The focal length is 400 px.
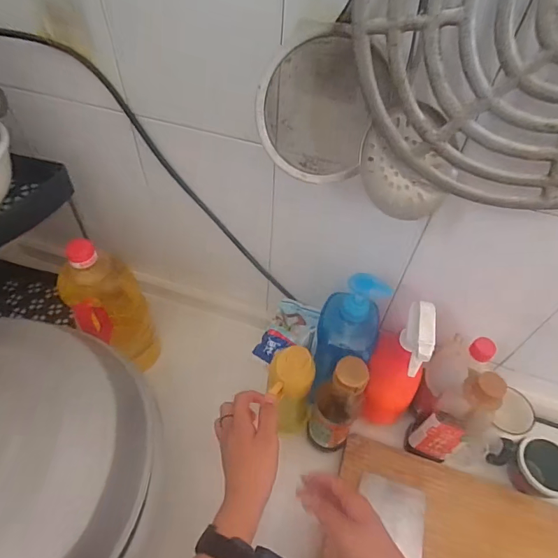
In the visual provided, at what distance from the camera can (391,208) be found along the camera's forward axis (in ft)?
1.331

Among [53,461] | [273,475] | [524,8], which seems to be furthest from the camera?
[273,475]

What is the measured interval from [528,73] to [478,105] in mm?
39

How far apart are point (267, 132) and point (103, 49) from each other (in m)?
0.236

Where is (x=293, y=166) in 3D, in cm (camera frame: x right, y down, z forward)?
(1.4, -11.2, 40.1)

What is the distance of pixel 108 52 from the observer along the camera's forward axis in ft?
1.509

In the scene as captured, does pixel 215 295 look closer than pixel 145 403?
No

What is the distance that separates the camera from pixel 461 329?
61.0 centimetres

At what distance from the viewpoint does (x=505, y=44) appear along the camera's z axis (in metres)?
0.306

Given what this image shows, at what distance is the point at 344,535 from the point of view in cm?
42.9

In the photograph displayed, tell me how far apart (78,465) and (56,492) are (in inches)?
1.10

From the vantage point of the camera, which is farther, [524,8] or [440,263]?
[440,263]

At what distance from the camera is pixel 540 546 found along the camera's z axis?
0.581 m

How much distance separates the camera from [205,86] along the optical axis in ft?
2.129

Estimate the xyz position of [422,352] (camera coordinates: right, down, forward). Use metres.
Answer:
(0.170, 0.087, 0.474)

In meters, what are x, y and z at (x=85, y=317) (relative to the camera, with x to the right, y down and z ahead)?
(-0.273, 0.054, 0.568)

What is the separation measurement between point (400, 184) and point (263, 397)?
30.9 cm

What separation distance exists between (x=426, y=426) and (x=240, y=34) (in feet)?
2.129

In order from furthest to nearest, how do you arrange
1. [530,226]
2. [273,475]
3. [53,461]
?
[530,226]
[273,475]
[53,461]

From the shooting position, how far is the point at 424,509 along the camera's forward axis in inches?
23.02

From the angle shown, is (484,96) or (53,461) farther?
(53,461)

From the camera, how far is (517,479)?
0.618 meters

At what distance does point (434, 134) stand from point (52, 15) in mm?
428
